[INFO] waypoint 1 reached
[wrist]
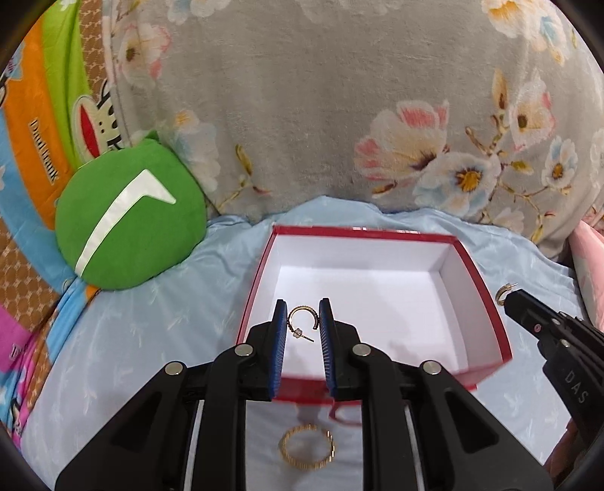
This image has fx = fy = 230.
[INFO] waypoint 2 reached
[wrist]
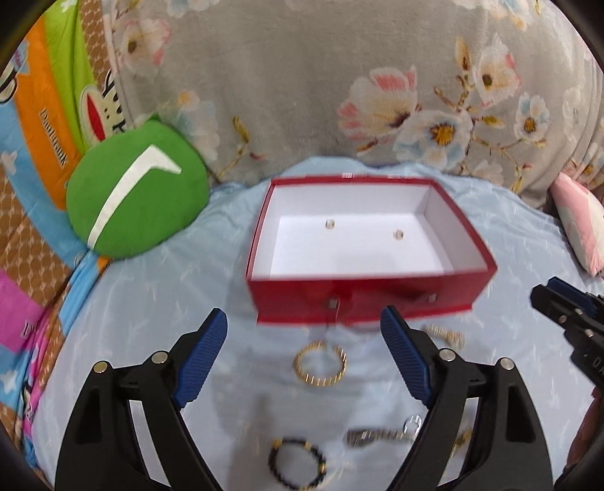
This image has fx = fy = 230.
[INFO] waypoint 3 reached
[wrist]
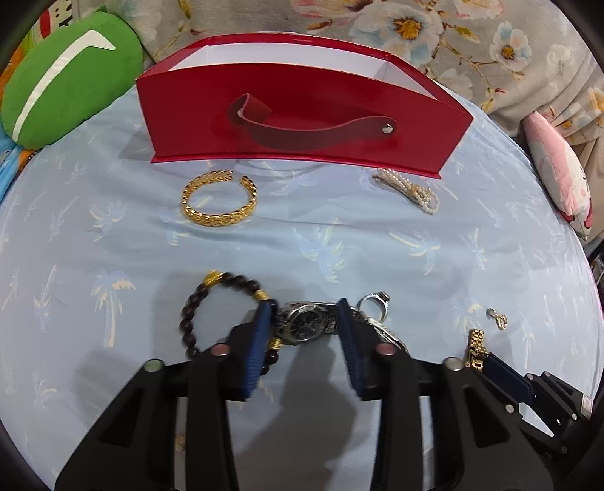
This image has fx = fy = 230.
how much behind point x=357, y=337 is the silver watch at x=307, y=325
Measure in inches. around 1.4 inches
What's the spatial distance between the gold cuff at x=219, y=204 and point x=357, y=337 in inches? around 5.4 inches
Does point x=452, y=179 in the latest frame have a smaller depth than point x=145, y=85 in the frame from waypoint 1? yes
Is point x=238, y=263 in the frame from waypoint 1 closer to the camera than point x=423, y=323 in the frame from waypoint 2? no
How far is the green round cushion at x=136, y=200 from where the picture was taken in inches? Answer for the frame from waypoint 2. around 15.2 inches
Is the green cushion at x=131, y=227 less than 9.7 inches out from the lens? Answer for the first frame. no
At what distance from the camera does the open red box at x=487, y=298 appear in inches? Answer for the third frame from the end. around 9.7 inches
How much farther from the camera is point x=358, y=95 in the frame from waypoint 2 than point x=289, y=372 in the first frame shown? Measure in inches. 4.9 inches
